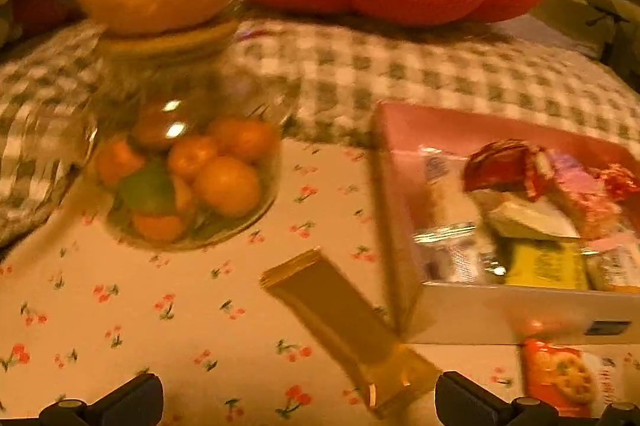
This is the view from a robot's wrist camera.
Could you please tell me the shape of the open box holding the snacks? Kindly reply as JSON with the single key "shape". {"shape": "rectangular"}
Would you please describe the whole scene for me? A table covered with a patterned cloth holds a clear glass container of small citrus-like fruits and an open box full of wrapped snacks. Two more wrapped items lie outside the box, and a checked fabric is visible behind everything. The dark tips of a gripper can be seen at the bottom edge of the photo.
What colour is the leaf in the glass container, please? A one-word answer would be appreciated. Green
